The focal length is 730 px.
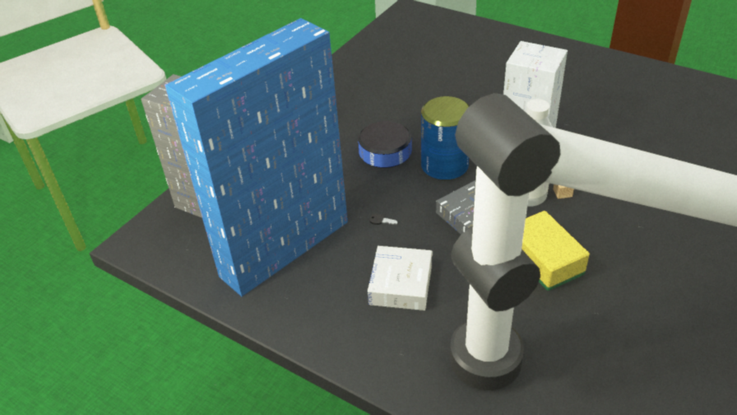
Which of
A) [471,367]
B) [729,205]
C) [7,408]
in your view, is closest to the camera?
[729,205]

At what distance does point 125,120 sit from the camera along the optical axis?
2.747 metres

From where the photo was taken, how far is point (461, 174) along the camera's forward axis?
1117 mm

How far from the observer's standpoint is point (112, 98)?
203.3cm

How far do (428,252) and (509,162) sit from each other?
0.376m

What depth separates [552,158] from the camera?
63.4cm

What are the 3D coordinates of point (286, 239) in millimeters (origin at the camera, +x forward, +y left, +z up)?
(978, 110, -43)

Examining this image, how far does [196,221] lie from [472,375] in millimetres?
484

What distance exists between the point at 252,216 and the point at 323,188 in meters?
0.120

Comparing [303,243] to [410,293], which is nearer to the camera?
[410,293]

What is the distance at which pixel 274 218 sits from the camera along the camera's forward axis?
3.081 ft

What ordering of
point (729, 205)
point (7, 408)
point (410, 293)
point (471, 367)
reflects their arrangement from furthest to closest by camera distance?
1. point (7, 408)
2. point (410, 293)
3. point (471, 367)
4. point (729, 205)

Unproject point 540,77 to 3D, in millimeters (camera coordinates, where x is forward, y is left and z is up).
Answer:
(1019, -242, 182)

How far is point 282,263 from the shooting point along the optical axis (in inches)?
39.24

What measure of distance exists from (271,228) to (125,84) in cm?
132.2

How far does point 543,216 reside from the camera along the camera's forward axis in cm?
99.3

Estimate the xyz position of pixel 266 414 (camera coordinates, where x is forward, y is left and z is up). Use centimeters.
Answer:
(179.0, 25.0, -51.0)

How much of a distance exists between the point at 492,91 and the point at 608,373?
0.596 m

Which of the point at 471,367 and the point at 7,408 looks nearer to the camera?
the point at 471,367

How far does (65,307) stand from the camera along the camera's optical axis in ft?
6.817

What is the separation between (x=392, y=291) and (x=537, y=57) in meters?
0.399

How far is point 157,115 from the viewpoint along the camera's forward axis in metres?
0.976
